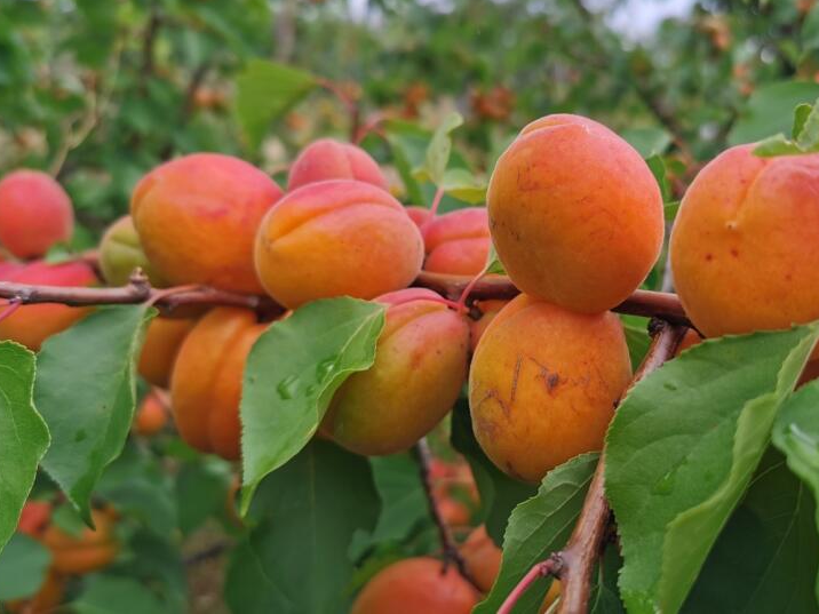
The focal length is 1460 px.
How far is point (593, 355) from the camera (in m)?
0.304
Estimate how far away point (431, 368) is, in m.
0.333
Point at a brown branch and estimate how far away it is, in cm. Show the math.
Location: (438, 516)
Edges: (415, 444), (480, 591)
Size in the image = √((480 − 415)² + (591 − 444)²) = 161 px
Actual size ≈ 4.8 cm
Distance = focal length × actual size ÷ size in the image = 1460 × 4.8 ÷ 161 = 43.5 cm
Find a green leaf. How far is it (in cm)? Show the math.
Location: (300, 380)
Edges: (240, 508), (352, 300)
Size in the image = √((352 − 240)² + (508 − 300)²) = 236 px
Actual size ≈ 5.3 cm
Distance = focal length × actual size ÷ size in the image = 1460 × 5.3 ÷ 236 = 32.8 cm
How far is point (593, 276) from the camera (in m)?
0.299
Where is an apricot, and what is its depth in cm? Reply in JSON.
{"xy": [780, 246], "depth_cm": 27.1}
